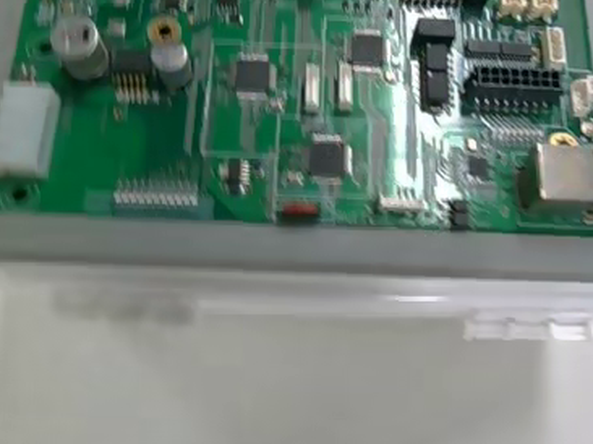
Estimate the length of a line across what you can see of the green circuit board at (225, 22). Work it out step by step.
Real size ≈ 16.9 cm
Opposite edges: (23, 14), (588, 39)
Size in pixels = √((588 - 23)² + (39 - 14)²) = 566 px
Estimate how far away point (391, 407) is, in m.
0.314
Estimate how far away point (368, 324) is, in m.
0.324
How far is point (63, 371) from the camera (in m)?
0.300
